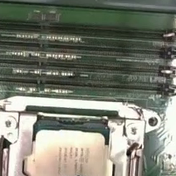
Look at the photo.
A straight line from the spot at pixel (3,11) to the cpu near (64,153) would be 9 cm long.
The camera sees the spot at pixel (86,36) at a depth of 19 cm.
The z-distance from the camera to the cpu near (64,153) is 19 cm.
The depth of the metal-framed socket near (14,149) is 19 cm.
